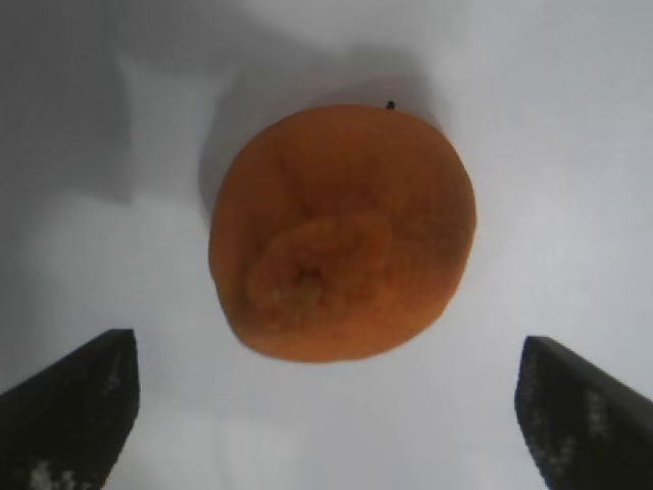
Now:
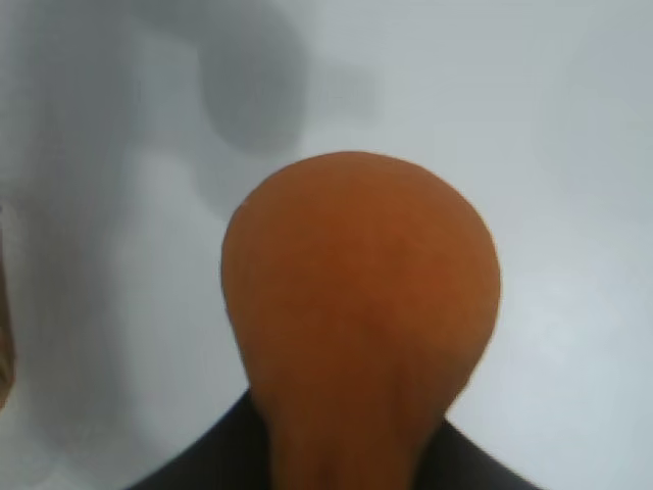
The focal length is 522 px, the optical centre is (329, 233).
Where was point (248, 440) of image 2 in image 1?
on the gripper
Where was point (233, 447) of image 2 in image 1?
on the gripper
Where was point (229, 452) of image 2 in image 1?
on the gripper
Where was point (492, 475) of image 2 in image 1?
on the gripper
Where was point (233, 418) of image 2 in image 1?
on the gripper
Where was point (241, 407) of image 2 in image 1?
on the gripper
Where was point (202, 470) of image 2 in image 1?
on the gripper
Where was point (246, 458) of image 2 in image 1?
on the gripper
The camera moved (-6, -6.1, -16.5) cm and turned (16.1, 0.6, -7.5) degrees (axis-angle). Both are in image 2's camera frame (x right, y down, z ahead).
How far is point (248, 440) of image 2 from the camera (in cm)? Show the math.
Same point in image 1: it moves with the camera, so can't triangulate
Depth ≈ 7.5 cm
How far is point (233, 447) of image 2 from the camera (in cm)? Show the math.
Same point in image 1: it moves with the camera, so can't triangulate
Depth ≈ 7.3 cm
